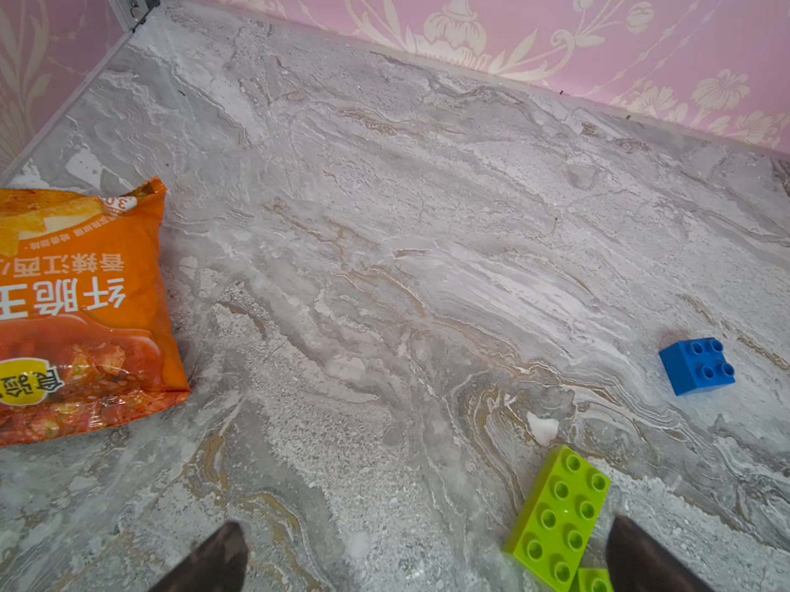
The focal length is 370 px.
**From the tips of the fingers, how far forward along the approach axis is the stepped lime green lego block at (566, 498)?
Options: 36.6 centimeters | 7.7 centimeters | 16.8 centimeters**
7.7 centimeters

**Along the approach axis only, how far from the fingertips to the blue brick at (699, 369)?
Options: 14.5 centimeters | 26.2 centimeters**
14.5 centimeters

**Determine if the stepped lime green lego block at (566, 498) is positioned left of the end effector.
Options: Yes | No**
No

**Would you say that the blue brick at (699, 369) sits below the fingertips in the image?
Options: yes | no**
no

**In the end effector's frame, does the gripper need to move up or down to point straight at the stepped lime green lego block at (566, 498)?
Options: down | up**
down

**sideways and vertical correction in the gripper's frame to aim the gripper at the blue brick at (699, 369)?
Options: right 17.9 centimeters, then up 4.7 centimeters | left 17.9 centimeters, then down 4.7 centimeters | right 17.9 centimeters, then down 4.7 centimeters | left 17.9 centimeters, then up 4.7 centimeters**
right 17.9 centimeters, then down 4.7 centimeters

